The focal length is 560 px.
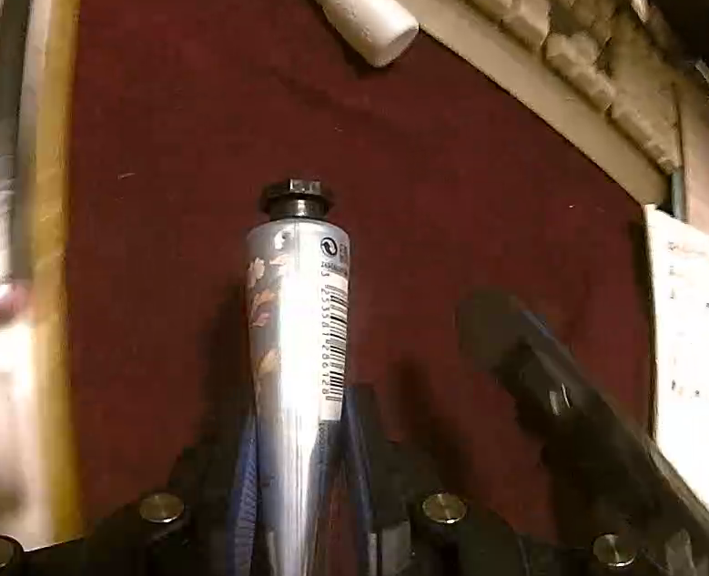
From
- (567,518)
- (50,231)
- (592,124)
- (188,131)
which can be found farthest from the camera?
(592,124)

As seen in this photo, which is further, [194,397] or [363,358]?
[363,358]

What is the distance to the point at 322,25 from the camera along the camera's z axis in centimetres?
22.6

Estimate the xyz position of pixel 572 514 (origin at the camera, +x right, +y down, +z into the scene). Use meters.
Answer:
(0.102, 0.104, 0.230)

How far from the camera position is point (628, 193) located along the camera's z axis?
33.8 centimetres

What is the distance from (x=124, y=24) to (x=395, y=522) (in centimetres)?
18.3

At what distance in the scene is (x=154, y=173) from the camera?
6.57 inches

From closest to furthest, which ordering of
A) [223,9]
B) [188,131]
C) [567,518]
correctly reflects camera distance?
[188,131], [223,9], [567,518]

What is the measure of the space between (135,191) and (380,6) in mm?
128

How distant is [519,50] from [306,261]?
252 mm

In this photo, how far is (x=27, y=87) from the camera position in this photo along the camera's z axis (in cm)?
14.0

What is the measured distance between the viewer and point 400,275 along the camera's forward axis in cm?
21.1

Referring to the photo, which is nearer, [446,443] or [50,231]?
[50,231]

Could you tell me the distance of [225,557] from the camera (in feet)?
0.239

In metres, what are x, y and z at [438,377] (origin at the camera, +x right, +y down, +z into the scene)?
(0.032, 0.033, 0.208)

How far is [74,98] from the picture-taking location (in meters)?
0.157

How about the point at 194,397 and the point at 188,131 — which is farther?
the point at 188,131

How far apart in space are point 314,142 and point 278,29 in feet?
0.177

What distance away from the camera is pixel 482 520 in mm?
79

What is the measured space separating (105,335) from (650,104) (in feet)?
1.256

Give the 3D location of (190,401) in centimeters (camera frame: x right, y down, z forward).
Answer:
(-4.7, 3.3, 15.5)

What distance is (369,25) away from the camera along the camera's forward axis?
0.212 m

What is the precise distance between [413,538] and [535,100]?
283 millimetres
